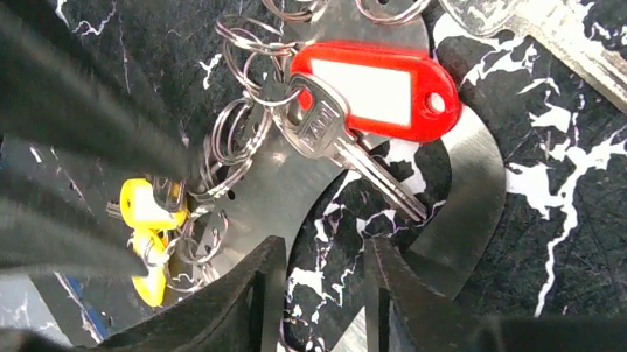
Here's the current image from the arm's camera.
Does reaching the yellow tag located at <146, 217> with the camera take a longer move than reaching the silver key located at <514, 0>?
Yes.

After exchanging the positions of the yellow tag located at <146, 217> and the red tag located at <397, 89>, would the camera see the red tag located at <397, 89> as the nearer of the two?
No.

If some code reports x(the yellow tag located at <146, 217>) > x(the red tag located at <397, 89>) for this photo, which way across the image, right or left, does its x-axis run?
Left.

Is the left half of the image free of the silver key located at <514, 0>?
Yes.

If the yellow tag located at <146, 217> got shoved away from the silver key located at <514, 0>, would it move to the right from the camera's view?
No.

